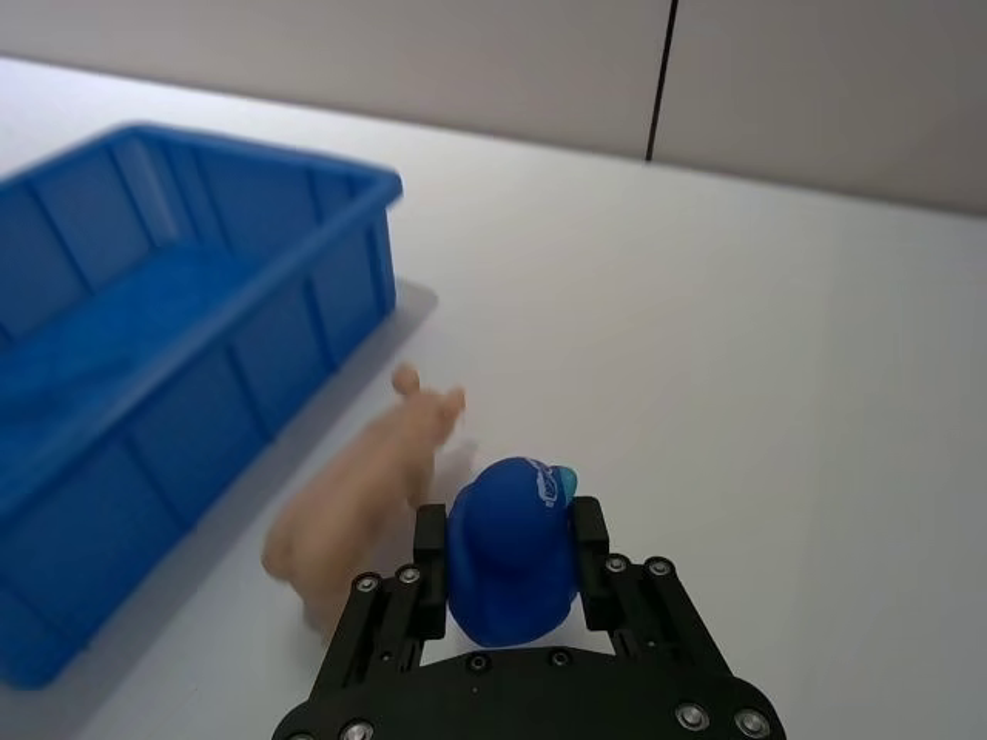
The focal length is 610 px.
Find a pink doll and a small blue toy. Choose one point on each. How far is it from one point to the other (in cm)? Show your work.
Pink doll: pixel (366, 497), depth ≈ 18.2 cm
Small blue toy: pixel (512, 529), depth ≈ 15.5 cm
Difference in the image plane ≈ 4.3 cm
Depth difference = 18.2 - 15.5 = 2.7 cm
Distance = √(difference in the image plane² + depth difference²) = √(4.3² + 2.7²) = 5.1 cm
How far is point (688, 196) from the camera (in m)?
0.417
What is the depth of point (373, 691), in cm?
10.6
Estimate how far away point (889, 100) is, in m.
0.374
